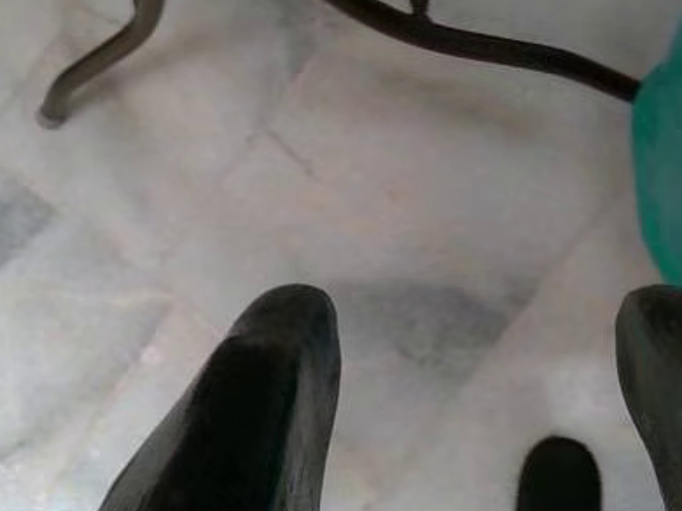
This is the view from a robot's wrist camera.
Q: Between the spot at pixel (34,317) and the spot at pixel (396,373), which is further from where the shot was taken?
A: the spot at pixel (34,317)
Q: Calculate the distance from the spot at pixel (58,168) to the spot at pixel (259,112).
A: 240 mm
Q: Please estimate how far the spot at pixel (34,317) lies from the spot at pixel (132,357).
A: 127 mm
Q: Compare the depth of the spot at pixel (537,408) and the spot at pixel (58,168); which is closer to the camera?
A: the spot at pixel (537,408)
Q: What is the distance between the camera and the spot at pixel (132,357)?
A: 717 mm
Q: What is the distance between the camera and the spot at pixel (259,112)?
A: 719 mm
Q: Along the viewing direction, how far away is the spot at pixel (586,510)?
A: 576 mm
